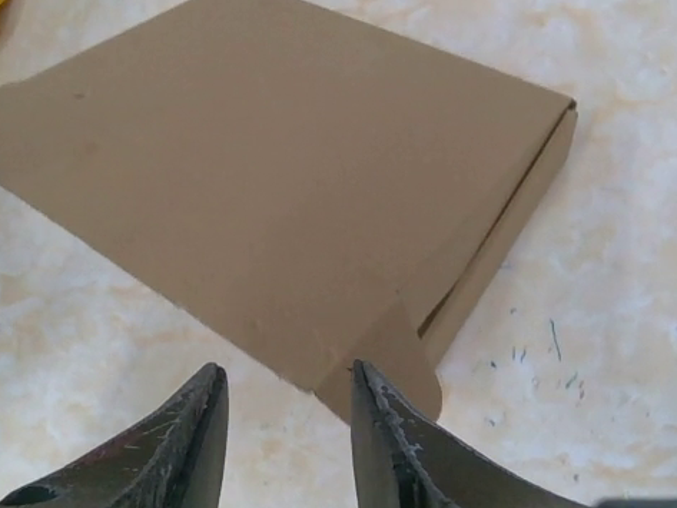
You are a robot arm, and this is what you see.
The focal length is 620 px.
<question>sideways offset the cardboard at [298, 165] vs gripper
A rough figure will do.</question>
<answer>Right: 1 mm.</answer>
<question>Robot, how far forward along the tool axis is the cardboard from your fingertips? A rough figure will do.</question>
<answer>151 mm.</answer>
